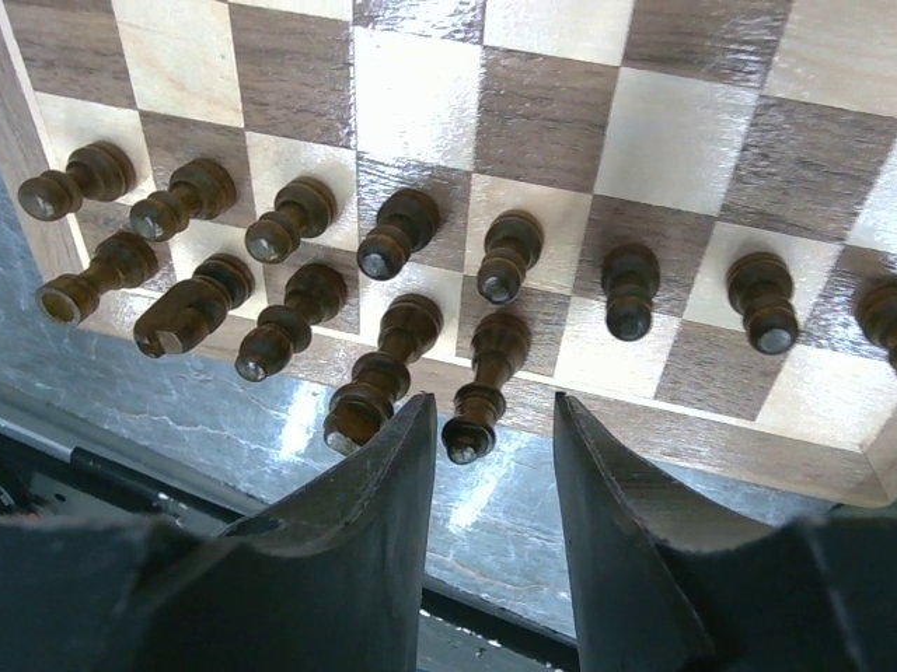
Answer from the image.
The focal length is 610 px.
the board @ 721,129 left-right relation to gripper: right
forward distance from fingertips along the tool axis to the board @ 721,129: 39 millimeters
